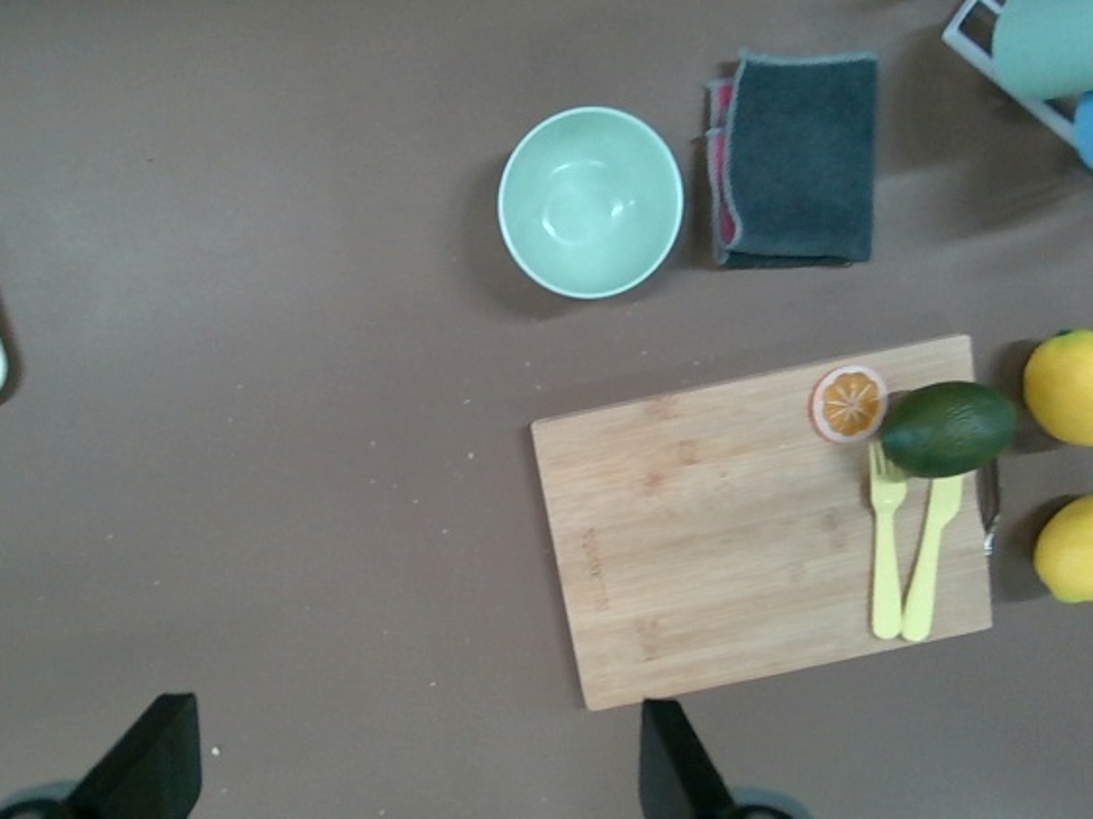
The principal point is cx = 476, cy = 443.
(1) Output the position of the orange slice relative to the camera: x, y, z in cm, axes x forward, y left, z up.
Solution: 54.7, -27.3, 3.4
